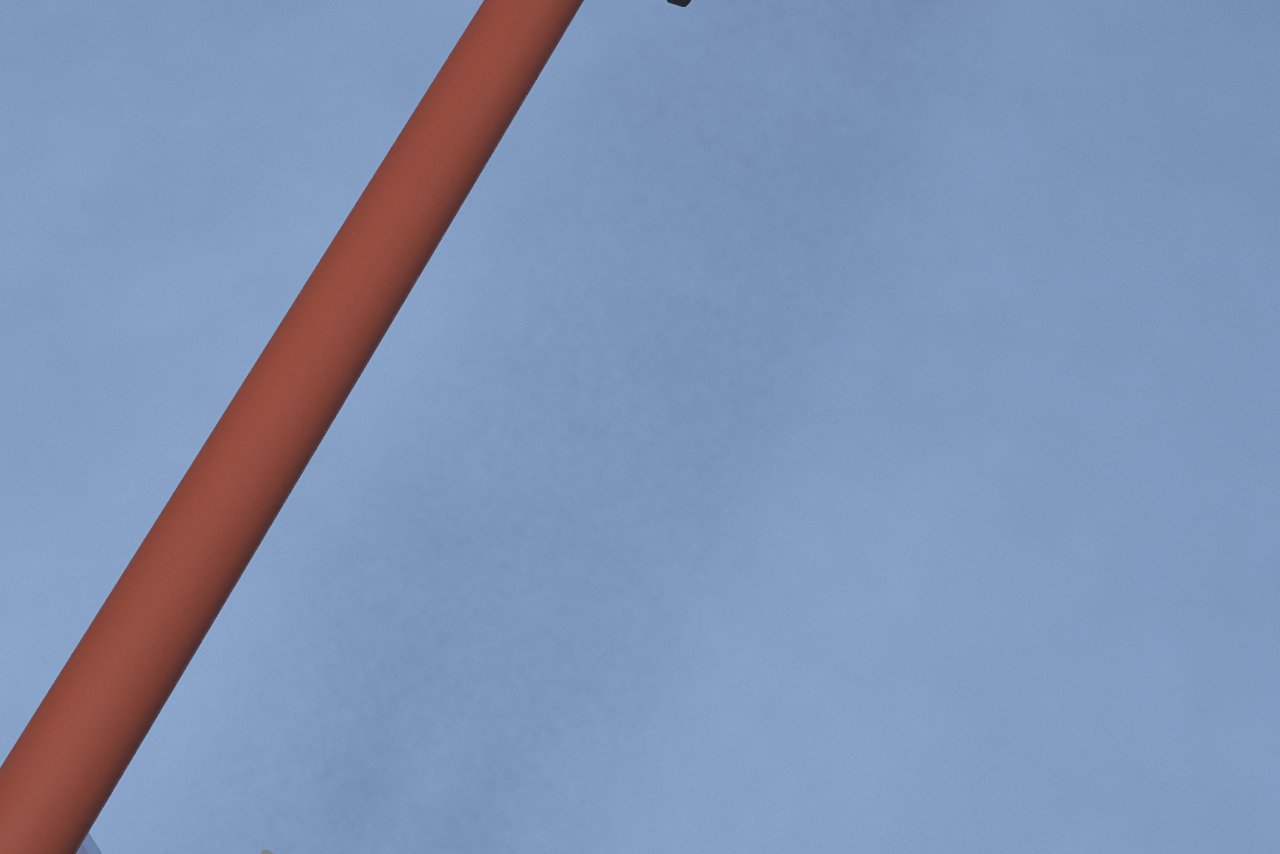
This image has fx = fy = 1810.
How far from the camera would you say the spot at column 155, row 655 is in cm? Roughly is fine.

23

Camera distance of the spot at column 875, row 408 in cm? Roughly is fine.

46

distance camera the spot at column 1240, row 730
(in cm) Roughly is fine.

42

Which is the more faraway one, the spot at column 230, row 588 or the spot at column 627, row 459?

spot at column 627, row 459

I want to know how far the spot at column 1185, row 111 is from the camera. (in cm) Roughly is fine.

51

Please give distance of the spot at column 627, row 459 from the spot at column 230, row 588. (in cm) Roughly is fine.

22

camera to the spot at column 175, row 236 distance pls
(in cm) Roughly is fine.

49

